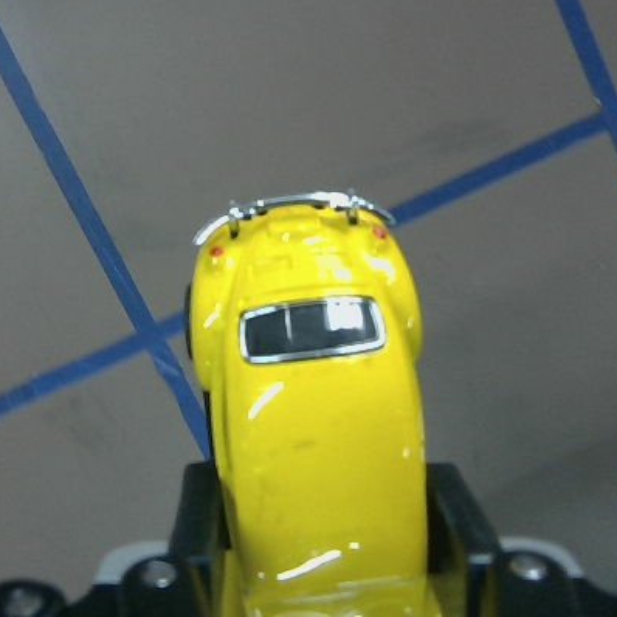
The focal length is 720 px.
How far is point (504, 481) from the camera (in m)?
0.358
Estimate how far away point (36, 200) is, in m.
0.330
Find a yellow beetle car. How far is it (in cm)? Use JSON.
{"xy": [304, 330], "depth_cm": 13.6}
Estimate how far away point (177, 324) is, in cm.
34.1
